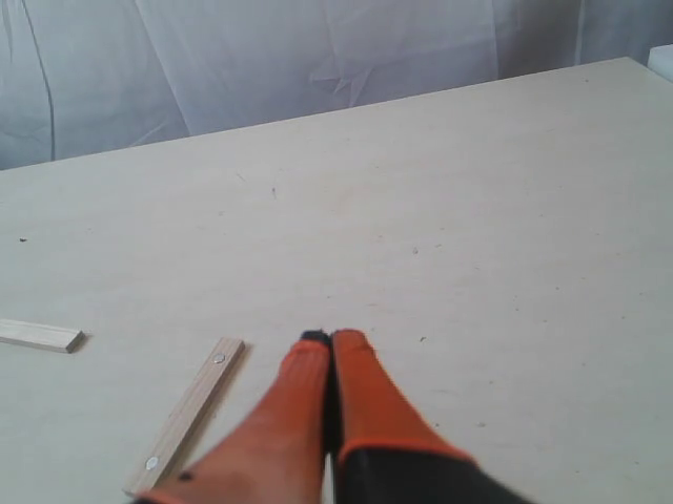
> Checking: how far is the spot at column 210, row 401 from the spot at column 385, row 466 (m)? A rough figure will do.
Estimated: 0.29 m.
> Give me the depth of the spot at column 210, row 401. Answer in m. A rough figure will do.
The depth is 0.33 m.
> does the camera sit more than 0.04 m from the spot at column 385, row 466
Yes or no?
Yes.
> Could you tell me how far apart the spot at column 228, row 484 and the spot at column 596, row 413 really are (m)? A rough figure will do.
I get 0.27 m.
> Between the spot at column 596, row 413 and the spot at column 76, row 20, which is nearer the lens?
Should be the spot at column 596, row 413.
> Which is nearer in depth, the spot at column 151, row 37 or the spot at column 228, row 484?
The spot at column 228, row 484, by the look of it.
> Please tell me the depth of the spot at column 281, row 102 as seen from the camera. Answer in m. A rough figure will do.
Around 0.78 m.
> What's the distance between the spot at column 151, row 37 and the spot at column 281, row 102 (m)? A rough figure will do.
Around 0.19 m, point to point.
